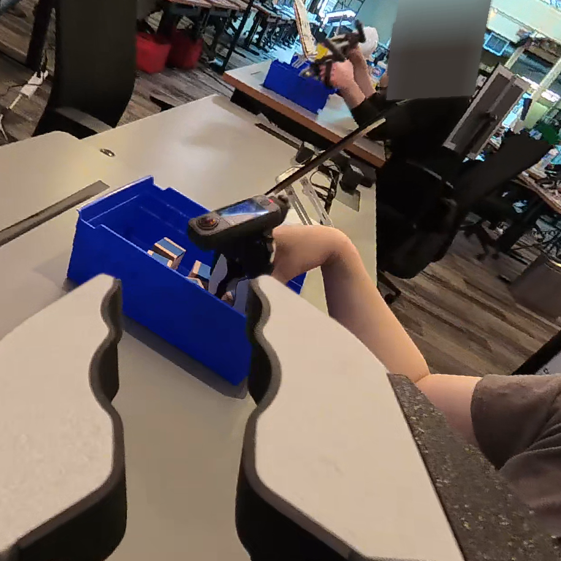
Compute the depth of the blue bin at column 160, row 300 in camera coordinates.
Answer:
23.0 in.
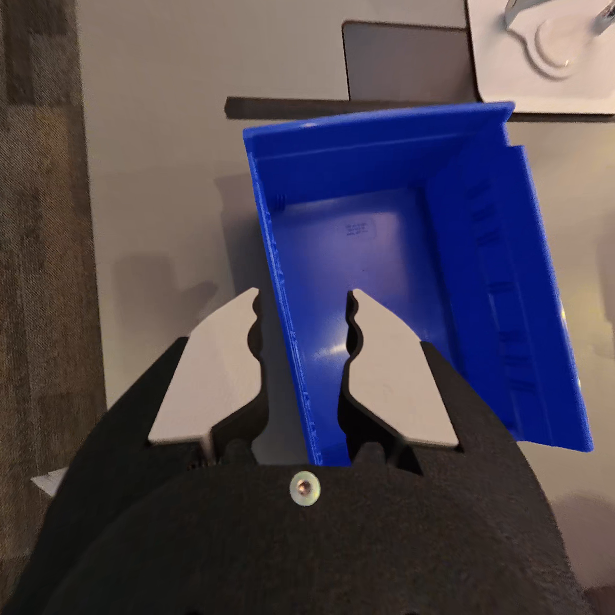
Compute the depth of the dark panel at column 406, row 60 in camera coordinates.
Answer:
12.0 in.
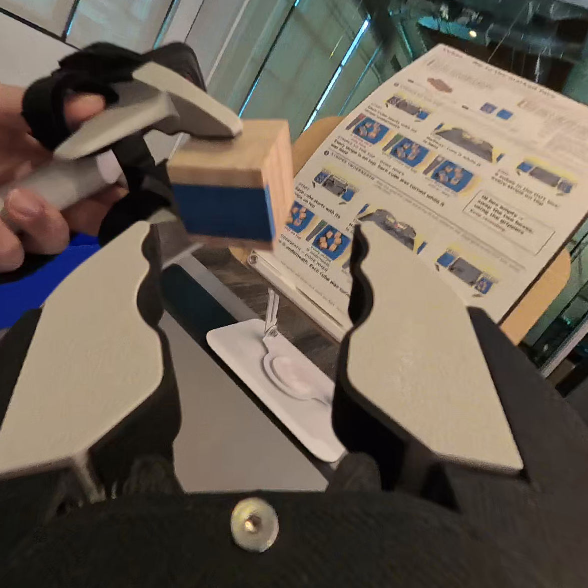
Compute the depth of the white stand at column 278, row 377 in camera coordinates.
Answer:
22.0 in.
